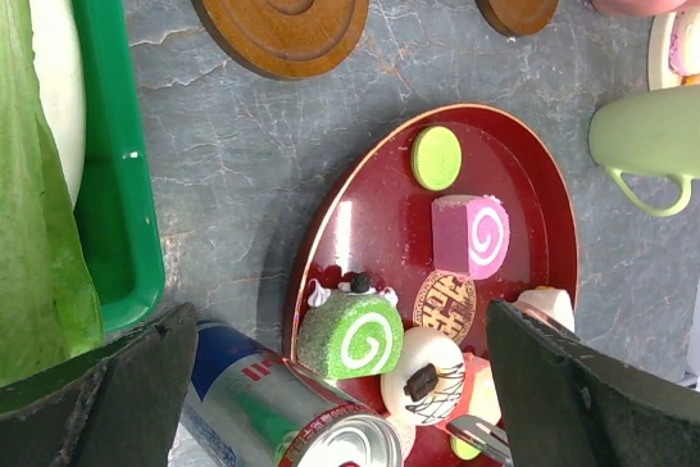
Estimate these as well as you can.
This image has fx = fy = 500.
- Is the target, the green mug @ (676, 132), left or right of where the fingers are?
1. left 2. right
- 2
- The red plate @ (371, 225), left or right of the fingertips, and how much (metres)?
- Right by 0.019 metres.
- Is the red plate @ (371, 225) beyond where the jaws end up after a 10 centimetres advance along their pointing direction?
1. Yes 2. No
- 1
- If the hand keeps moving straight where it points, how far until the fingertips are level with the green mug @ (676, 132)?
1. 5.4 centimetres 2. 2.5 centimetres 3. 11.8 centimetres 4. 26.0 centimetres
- 4
